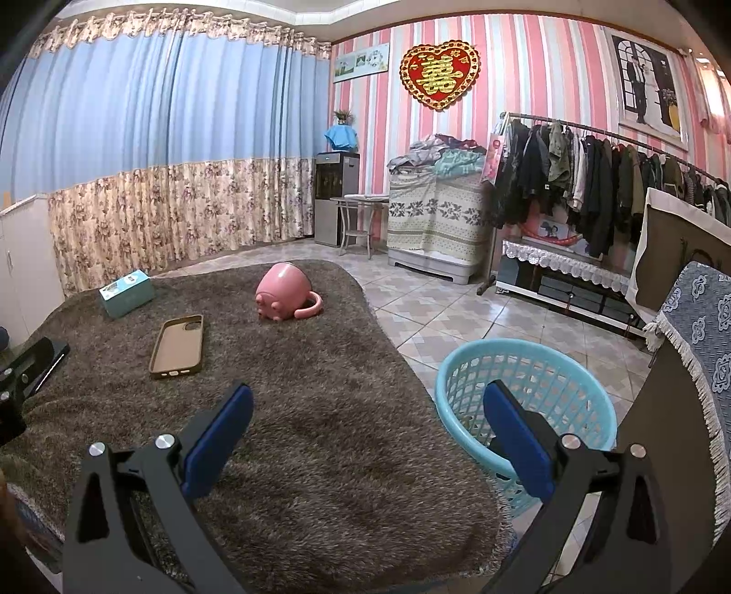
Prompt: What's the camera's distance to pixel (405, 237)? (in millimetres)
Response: 2239 mm

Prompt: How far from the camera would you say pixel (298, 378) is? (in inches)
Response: 12.0 in

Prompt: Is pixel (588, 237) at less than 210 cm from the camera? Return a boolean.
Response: True

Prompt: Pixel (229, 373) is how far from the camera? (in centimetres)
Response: 30.1 cm

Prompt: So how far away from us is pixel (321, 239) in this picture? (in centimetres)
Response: 307.7 cm

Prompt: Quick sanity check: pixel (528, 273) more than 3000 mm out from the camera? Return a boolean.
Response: False

